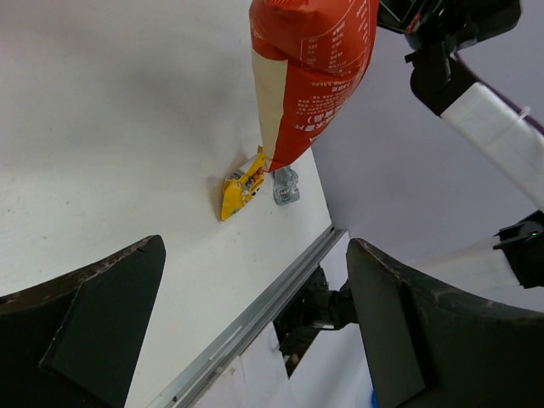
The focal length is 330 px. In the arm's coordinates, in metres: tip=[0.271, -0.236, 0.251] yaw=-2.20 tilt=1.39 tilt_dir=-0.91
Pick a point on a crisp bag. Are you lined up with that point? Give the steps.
Crisp bag: pixel (312, 44)
Spot straight below the gripper: (29, 282)
Offset right in the image: about 0.055 m
Offset up in the image: about 0.159 m
Image right, in the arm's axes = (cos(yaw), sin(yaw)) = (cos(-2.20), sin(-2.20)) = (-0.589, -0.808)
Image up, in the arm's axes = (-sin(yaw), cos(yaw)) = (0.808, -0.589)
Move = offset right * image right + offset up * image up = 0.055 * (-0.589, -0.808) + 0.159 * (0.808, -0.589) = (0.096, -0.138) m
Target = tip + move = (0.271, -0.236) + (0.096, -0.138) = (0.367, -0.374) m
Length of the move = sqrt(0.096^2 + (-0.138)^2) = 0.168 m
Lined up (within 0.02 m)? 0.168 >= 0.02, so no
